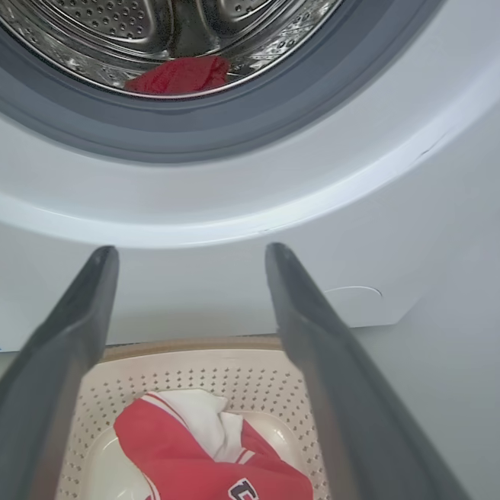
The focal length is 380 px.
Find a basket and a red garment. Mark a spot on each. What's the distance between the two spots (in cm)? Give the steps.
Basket: pixel (238, 366), depth ≈ 40.1 cm
Red garment: pixel (184, 75), depth ≈ 36.4 cm
Difference in the image plane ≈ 30.0 cm
Depth difference = 40.1 - 36.4 = 3.7 cm
Distance = √(difference in the image plane² + depth difference²) = √(30.0² + 3.7²) = 30.2 cm
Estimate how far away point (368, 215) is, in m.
0.34
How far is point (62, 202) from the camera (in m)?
0.33
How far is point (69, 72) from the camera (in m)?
0.33
